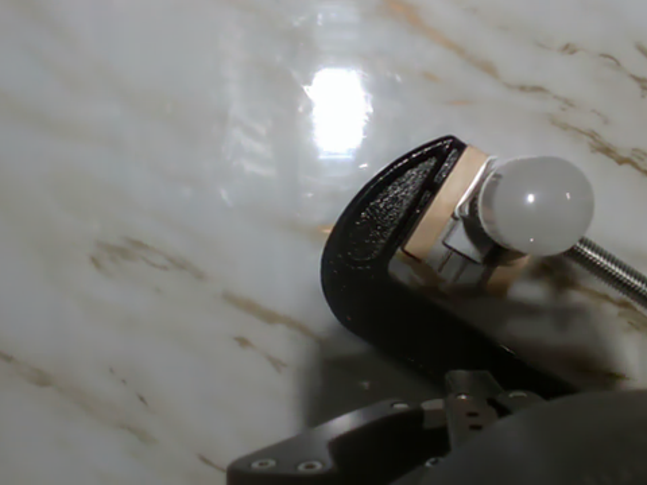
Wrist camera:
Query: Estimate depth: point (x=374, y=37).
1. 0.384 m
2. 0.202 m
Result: 1
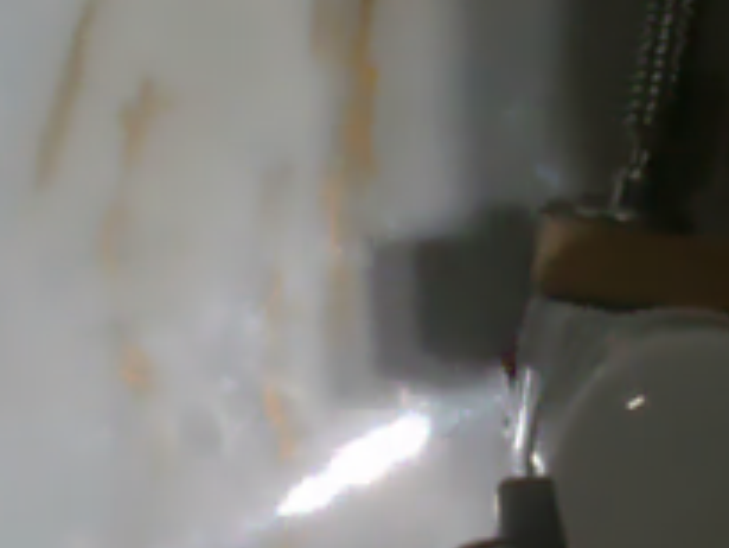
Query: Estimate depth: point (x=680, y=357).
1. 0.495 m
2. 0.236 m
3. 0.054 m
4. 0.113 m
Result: 2
